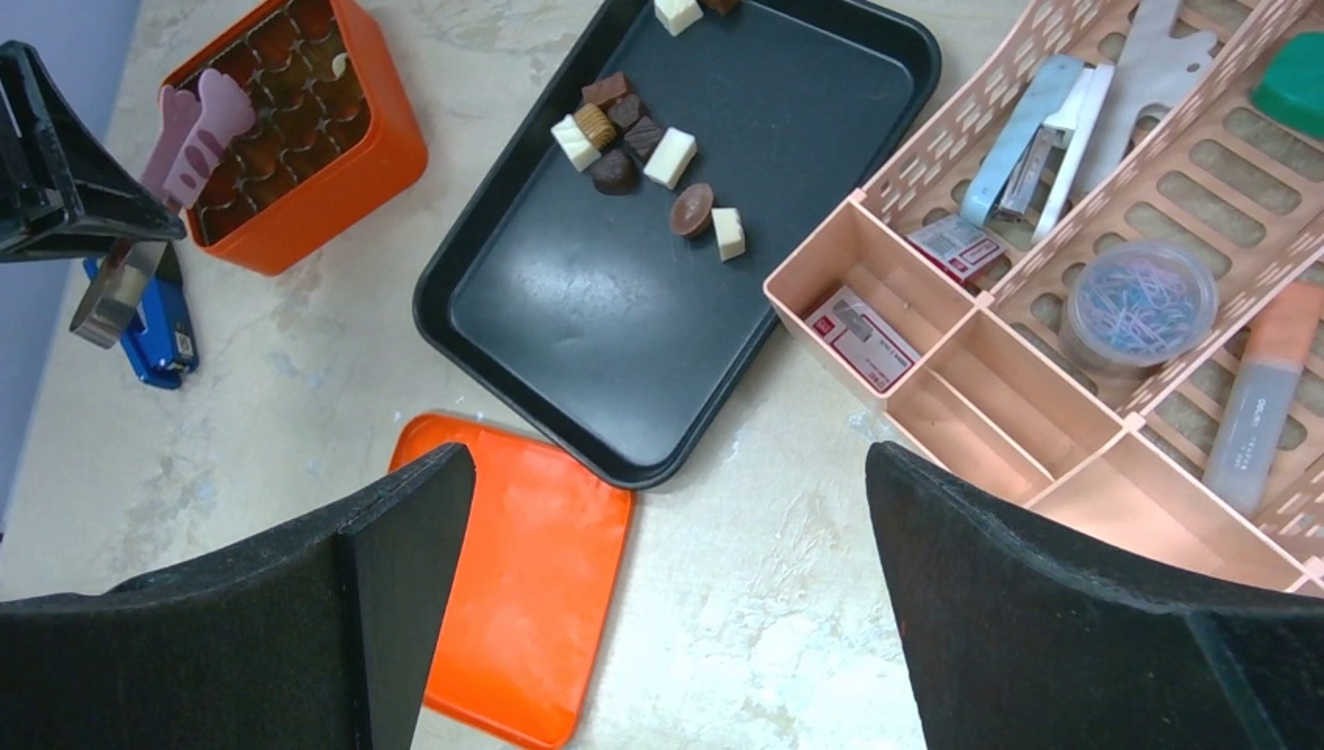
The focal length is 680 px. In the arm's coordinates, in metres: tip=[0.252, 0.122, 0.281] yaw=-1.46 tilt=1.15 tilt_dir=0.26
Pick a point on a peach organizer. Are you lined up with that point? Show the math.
Peach organizer: at (1106, 430)
Going straight down, the gripper lands at: (814, 512)
Error right in the image ≈ 0.139 m
Error up in the image ≈ 0.031 m
Image right, in the arm's axes = (cos(yaw), sin(yaw)) = (cos(-1.46), sin(-1.46)) = (0.111, -0.994)
Image up, in the arm's axes = (-sin(yaw), cos(yaw)) = (0.994, 0.111)
Move = error right × image right + error up × image up = 0.139 × (0.111, -0.994) + 0.031 × (0.994, 0.111) = (0.046, -0.135) m
Target = tip + move = (0.252, 0.122) + (0.046, -0.135) = (0.298, -0.013) m
Length of the move = √(0.046² + (-0.135)²) = 0.143 m
Lined up (within 0.02 m)? 0.143 ≥ 0.02, so no
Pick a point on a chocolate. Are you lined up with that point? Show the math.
Chocolate: at (692, 211)
Going straight down, the gripper lands at: (814, 512)
Error right in the image ≈ -0.066 m
Error up in the image ≈ 0.190 m
Image right, in the arm's axes = (cos(yaw), sin(yaw)) = (cos(-1.46), sin(-1.46)) = (0.111, -0.994)
Image up, in the arm's axes = (-sin(yaw), cos(yaw)) = (0.994, 0.111)
Move = error right × image right + error up × image up = -0.066 × (0.111, -0.994) + 0.190 × (0.994, 0.111) = (0.182, 0.087) m
Target = tip + move = (0.252, 0.122) + (0.182, 0.087) = (0.434, 0.209) m
Length of the move = √(0.182² + 0.087²) = 0.202 m
Lined up (within 0.02 m)? 0.202 ≥ 0.02, so no
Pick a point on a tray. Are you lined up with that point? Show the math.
Tray: at (590, 313)
Going straight down, the gripper lands at: (814, 512)
Error right in the image ≈ -0.146 m
Error up in the image ≈ 0.136 m
Image right, in the arm's axes = (cos(yaw), sin(yaw)) = (cos(-1.46), sin(-1.46)) = (0.111, -0.994)
Image up, in the arm's axes = (-sin(yaw), cos(yaw)) = (0.994, 0.111)
Move = error right × image right + error up × image up = -0.146 × (0.111, -0.994) + 0.136 × (0.994, 0.111) = (0.119, 0.160) m
Target = tip + move = (0.252, 0.122) + (0.119, 0.160) = (0.371, 0.282) m
Length of the move = √(0.119² + 0.160²) = 0.199 m
Lined up (within 0.02 m)? 0.199 ≥ 0.02, so no
